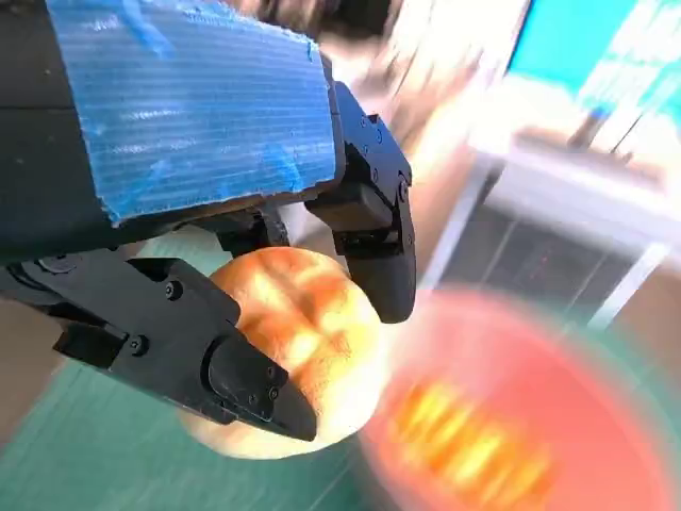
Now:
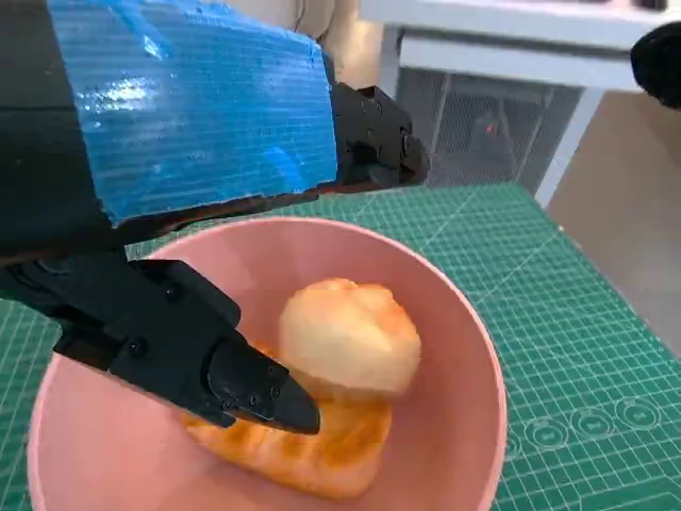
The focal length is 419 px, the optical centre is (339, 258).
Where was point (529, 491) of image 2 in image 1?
out of view
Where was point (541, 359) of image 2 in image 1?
hidden
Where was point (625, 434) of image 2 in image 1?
out of view
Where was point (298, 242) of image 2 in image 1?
[472, 321]
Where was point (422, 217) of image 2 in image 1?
hidden
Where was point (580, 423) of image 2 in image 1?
out of view
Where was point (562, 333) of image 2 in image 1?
hidden
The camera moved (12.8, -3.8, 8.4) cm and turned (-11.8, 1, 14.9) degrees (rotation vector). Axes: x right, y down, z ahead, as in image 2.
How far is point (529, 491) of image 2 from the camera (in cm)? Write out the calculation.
In image 1: out of view, so can't triangulate
Depth ≈ 23.8 cm
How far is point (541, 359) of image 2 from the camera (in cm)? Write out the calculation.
In image 1: hidden, so can't triangulate
Depth ≈ 30.4 cm
